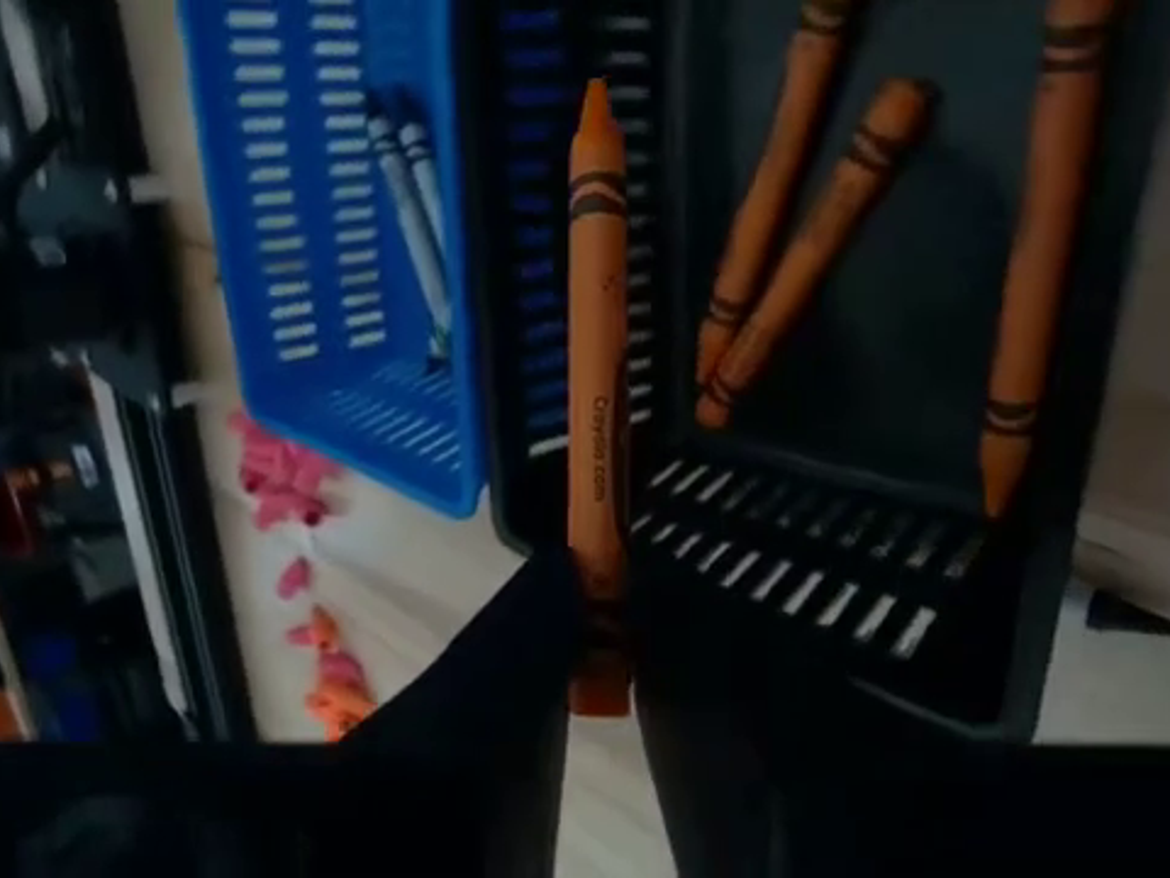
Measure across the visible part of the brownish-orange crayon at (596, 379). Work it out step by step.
Physical size ≈ 8.9 cm
Edge pixels: (595, 79), (598, 715)
Size in pixels = √((598 − 595)² + (715 − 79)²) = 636 px
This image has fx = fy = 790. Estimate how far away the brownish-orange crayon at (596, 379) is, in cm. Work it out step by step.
Distance = focal length × physical size / size in pixels = 790 × 8.9 / 636 = 11.1 cm
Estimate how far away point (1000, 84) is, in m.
0.134
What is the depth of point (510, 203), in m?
0.163
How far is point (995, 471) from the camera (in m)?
0.148
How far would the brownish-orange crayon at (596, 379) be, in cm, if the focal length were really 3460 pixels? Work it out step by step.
Distance = focal length × physical size / size in pixels = 3460 × 8.9 / 636 = 48.4 cm
